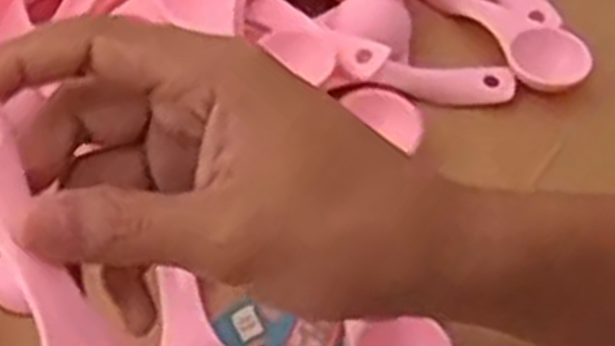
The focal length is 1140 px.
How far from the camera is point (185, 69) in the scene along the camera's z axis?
0.334m

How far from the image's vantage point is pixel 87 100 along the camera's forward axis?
0.344 metres

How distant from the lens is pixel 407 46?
1.721 ft

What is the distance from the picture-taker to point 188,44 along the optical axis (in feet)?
1.104

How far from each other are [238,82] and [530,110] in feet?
0.702

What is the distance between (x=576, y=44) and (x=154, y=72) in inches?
10.02

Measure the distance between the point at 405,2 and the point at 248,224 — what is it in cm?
25.8

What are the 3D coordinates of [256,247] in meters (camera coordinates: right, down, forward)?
(-0.014, 0.021, 0.324)

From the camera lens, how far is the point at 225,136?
0.334m

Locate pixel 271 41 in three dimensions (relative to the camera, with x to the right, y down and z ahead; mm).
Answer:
(-16, -59, 512)

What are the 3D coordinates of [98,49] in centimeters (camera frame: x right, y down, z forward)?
(-6.1, -3.6, 32.8)

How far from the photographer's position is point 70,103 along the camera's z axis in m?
0.343

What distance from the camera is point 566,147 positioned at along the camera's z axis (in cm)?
50.7

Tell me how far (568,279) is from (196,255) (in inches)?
4.97

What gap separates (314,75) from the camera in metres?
0.503

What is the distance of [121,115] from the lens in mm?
349

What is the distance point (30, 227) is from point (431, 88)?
244 mm
